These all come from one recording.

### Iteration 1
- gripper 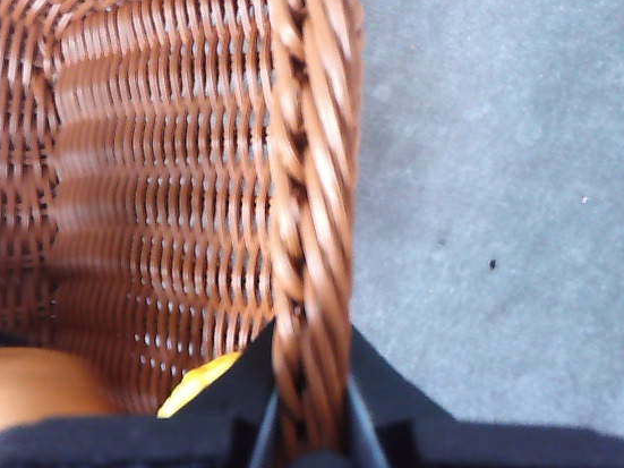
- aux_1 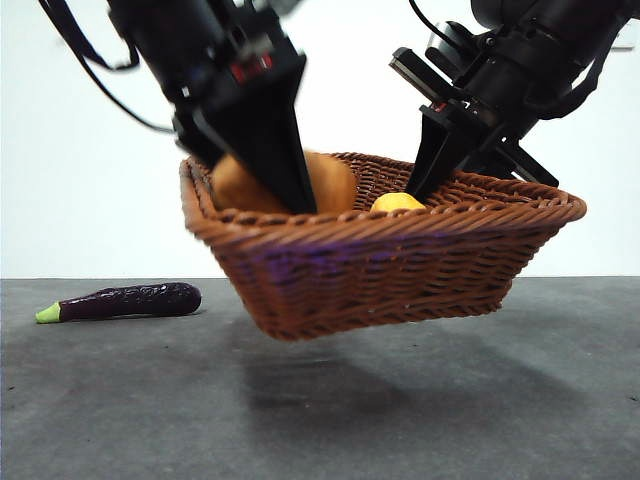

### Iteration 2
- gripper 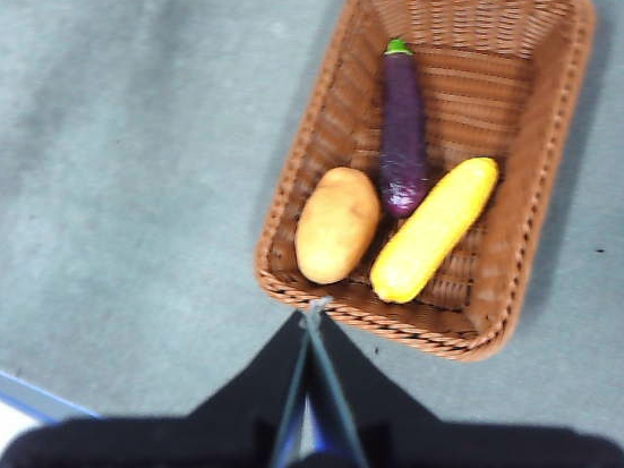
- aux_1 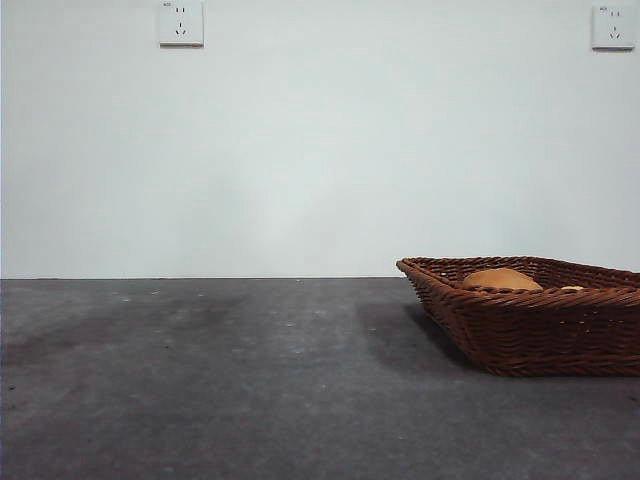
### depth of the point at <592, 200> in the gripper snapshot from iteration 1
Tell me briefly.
Roughly 8in.

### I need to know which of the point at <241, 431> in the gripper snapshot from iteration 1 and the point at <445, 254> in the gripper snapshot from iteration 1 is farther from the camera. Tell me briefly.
Farther: the point at <445, 254> in the gripper snapshot from iteration 1

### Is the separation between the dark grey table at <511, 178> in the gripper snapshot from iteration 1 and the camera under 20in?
yep

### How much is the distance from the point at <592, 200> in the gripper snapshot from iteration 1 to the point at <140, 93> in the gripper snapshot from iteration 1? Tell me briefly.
Around 7in, point to point.

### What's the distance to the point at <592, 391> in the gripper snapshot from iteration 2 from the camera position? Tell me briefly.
The depth is 14in.

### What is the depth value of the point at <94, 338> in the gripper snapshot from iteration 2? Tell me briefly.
Its depth is about 19in.

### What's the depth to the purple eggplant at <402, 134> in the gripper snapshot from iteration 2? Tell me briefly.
It's about 16in away.

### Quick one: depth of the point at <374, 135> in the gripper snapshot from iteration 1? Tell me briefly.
Depth: 10in.

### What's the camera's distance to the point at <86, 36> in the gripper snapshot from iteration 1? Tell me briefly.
The point at <86, 36> in the gripper snapshot from iteration 1 sits about 9in away.

